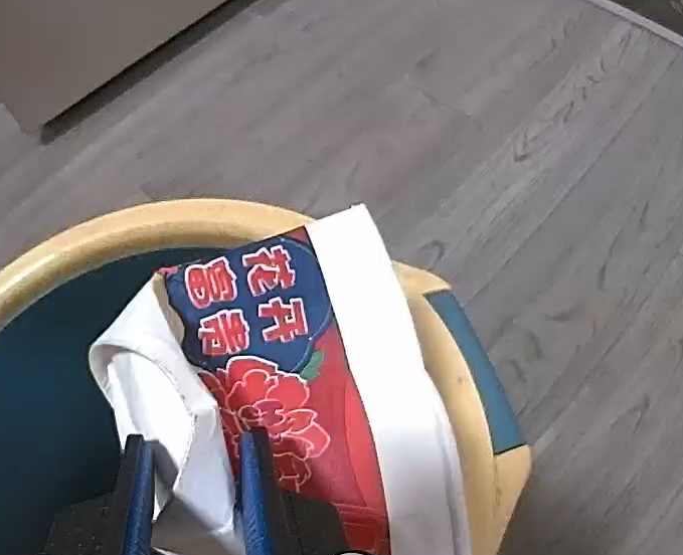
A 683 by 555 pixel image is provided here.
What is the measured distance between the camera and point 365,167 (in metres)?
0.61

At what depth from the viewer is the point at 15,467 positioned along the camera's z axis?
0.28 metres

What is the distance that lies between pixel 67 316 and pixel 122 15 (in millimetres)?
549

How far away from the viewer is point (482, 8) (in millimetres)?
732

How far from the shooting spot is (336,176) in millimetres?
614

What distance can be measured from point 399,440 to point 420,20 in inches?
27.83

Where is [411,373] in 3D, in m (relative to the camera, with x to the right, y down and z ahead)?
(0.016, 0.021, 0.137)

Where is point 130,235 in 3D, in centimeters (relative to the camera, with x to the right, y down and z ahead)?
(-9.3, -1.9, 26.3)

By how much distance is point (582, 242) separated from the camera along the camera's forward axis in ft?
1.74

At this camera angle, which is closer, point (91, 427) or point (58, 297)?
point (58, 297)

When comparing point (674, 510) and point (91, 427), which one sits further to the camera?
point (674, 510)

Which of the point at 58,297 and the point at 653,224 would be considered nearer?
the point at 58,297

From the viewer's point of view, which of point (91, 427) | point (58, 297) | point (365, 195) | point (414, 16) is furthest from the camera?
point (414, 16)

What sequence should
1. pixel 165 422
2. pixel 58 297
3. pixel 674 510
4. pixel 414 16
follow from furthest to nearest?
pixel 414 16 → pixel 674 510 → pixel 58 297 → pixel 165 422

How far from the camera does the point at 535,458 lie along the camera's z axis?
0.44 m

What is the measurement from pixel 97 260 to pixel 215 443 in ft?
0.60

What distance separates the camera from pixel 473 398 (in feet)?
0.64

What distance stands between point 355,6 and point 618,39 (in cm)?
34.3

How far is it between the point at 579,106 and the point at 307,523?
63.1 cm

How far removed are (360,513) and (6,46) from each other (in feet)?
2.25

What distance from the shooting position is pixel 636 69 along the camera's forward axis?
638 mm

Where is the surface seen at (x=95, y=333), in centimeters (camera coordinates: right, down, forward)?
(-12.1, 2.8, 28.9)

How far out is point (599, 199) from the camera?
55.3cm
